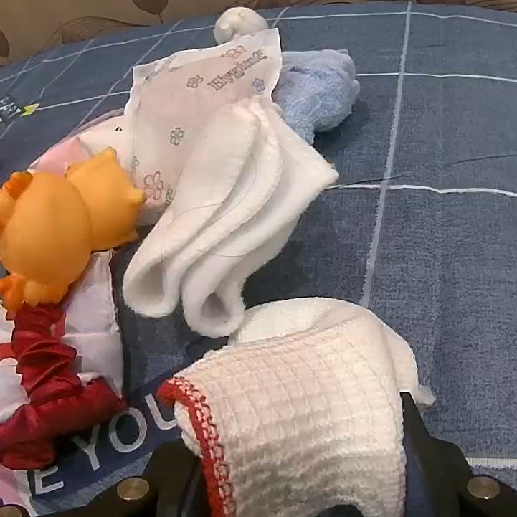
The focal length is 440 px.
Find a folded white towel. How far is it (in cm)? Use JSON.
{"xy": [224, 221], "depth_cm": 12.8}
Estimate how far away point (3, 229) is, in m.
0.142
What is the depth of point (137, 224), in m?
0.201
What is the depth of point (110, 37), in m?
0.433
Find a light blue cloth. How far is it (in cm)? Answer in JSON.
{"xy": [317, 92], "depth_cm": 20.9}
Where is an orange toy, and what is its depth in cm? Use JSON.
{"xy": [55, 228], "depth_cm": 15.6}
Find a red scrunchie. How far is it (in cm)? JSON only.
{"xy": [44, 378], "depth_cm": 12.8}
